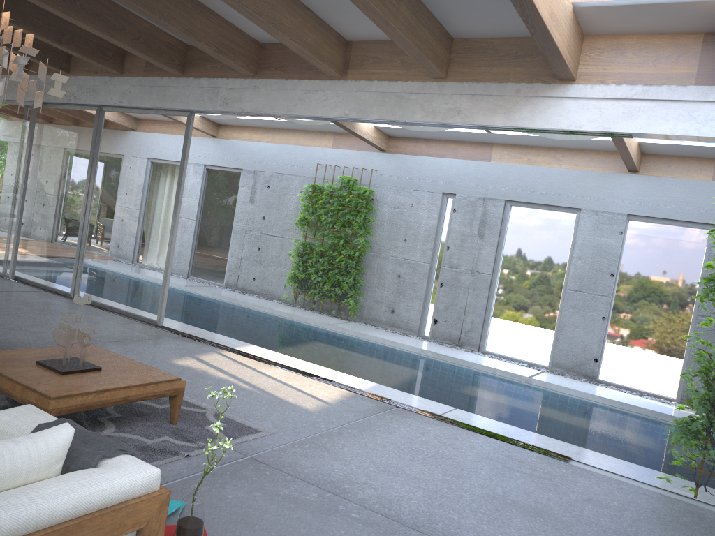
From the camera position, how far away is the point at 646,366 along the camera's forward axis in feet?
28.7

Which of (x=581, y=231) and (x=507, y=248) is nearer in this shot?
(x=581, y=231)

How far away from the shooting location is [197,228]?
13448 millimetres

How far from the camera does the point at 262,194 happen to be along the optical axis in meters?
12.5

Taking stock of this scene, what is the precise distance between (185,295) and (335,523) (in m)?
8.54

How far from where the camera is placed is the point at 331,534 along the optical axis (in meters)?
3.26

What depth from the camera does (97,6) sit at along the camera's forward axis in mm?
6497

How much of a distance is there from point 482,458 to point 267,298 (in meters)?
7.94

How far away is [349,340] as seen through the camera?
31.1 ft

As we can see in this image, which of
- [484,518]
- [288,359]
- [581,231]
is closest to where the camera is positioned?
[484,518]

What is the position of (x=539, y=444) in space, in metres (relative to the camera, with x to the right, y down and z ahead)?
(1.62, 1.57, 5.52)

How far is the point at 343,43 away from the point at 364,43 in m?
0.22

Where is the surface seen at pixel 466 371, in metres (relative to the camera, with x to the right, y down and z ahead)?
(1.52, 1.44, 8.62)

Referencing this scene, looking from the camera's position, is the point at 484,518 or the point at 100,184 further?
the point at 100,184

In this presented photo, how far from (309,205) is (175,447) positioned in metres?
7.80

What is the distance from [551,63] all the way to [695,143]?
4.23 metres

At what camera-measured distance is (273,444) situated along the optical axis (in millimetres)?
4426

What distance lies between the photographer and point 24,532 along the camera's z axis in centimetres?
205

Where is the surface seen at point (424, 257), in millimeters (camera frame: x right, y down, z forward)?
(1134, -172, 10532)

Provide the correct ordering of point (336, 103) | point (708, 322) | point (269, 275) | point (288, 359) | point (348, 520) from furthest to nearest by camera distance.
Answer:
1. point (269, 275)
2. point (288, 359)
3. point (336, 103)
4. point (708, 322)
5. point (348, 520)

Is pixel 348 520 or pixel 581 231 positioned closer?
pixel 348 520

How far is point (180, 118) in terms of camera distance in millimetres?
7830

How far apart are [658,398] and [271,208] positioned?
7.57 m
